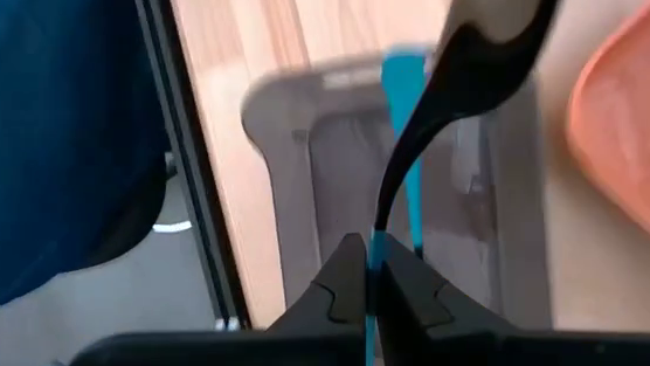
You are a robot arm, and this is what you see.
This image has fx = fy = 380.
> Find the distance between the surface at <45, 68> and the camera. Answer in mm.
338 mm
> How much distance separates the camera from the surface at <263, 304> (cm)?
30 cm
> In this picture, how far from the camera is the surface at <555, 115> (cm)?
23 cm
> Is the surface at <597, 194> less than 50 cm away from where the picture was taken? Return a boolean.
True
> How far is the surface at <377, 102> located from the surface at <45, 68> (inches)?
12 in
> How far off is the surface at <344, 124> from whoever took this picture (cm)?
26 cm
